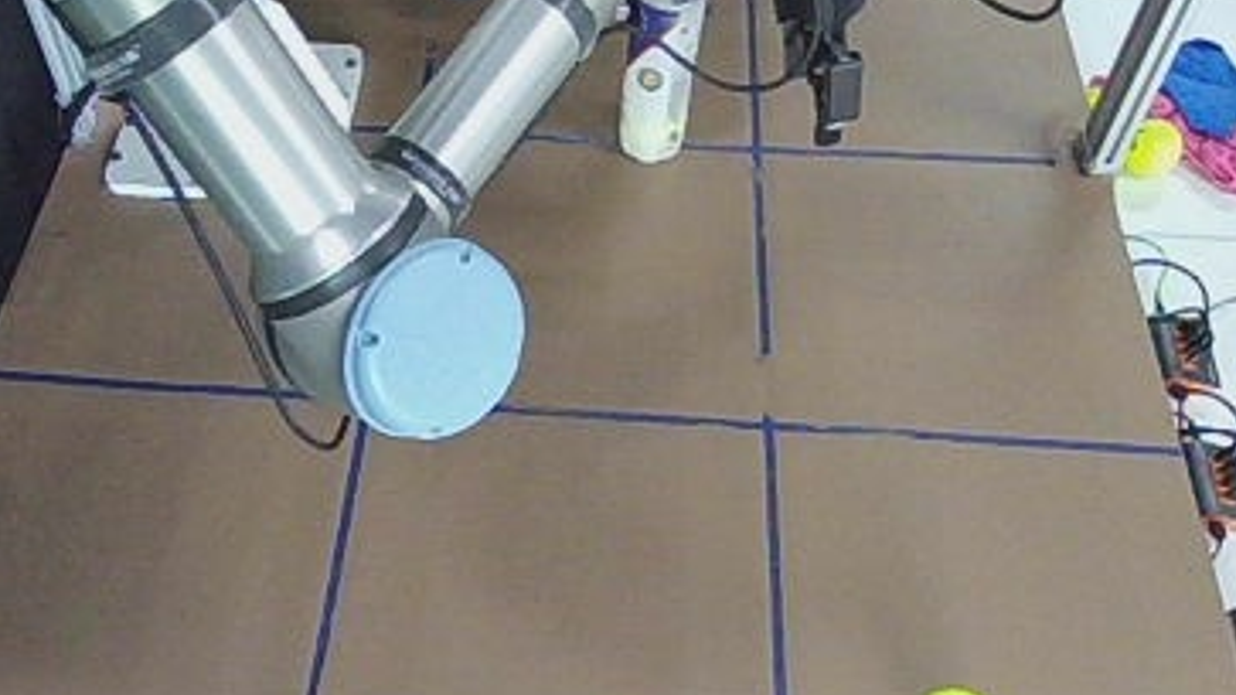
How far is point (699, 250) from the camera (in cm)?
137.1
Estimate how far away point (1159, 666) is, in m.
1.088
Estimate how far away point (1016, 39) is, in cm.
158.1
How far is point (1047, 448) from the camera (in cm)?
122.2
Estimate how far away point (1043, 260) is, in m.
1.361
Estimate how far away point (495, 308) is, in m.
0.730
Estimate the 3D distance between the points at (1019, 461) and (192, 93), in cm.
88.1
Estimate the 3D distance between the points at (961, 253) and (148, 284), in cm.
87.8
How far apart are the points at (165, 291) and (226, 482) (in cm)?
26.3
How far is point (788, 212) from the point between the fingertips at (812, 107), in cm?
29.9
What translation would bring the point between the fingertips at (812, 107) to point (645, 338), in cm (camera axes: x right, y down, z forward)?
-12.9, 18.7, 19.6
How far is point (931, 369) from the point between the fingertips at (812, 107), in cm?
32.1
